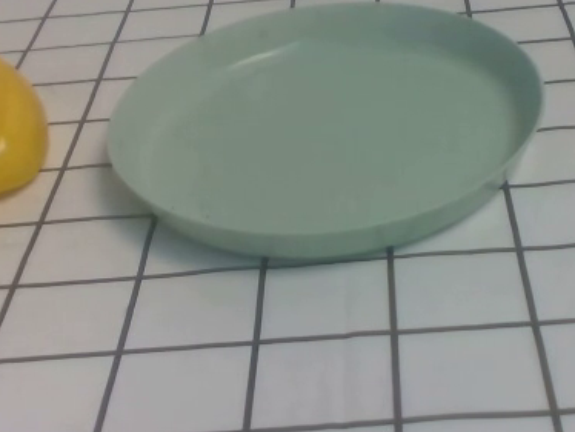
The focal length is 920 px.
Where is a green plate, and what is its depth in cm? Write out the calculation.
Location: (325, 123)
Edges: (111, 160), (544, 104)
Size in pixels = √((544 − 111)² + (160 − 104)²) = 437 px
Physical size ≈ 18.4 cm
Depth = focal length × physical size / size in pixels = 920 × 18.4 / 437 = 38.7 cm
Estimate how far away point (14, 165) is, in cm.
38.3
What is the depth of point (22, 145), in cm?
38.8
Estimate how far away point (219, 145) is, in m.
0.410
